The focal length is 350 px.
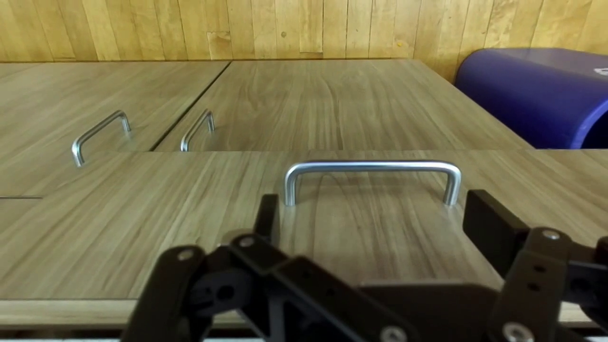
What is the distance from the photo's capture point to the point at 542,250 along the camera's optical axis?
0.10 metres

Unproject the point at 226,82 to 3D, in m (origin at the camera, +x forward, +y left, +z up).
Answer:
(0.643, 0.149, 0.156)

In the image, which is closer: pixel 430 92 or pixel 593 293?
pixel 593 293

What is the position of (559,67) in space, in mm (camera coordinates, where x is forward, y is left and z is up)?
(608, -442, 175)

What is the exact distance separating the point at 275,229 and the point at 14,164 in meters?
0.38

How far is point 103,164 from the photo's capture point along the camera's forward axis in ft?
0.89

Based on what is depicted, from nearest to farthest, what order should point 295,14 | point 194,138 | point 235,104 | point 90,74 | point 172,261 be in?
point 172,261 < point 194,138 < point 235,104 < point 90,74 < point 295,14

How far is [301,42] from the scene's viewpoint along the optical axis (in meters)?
0.87

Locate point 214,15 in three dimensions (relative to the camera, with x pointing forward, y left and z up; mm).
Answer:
(839, 223, 367)

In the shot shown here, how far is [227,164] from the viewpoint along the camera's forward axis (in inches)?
10.57

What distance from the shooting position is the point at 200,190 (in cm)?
23.6

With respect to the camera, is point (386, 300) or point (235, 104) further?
point (235, 104)

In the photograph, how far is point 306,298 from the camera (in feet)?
0.27

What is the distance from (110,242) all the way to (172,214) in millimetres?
35

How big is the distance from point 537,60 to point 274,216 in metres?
0.76

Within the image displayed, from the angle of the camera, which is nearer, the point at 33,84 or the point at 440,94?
the point at 440,94

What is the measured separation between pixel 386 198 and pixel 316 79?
46.7 centimetres

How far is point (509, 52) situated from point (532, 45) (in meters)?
0.14

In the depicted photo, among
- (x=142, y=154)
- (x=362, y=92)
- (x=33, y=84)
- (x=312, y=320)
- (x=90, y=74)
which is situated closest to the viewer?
(x=312, y=320)

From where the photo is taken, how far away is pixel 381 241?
0.19m

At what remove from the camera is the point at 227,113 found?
50.0cm

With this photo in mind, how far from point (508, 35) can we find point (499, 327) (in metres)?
0.98

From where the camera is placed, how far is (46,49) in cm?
87.7
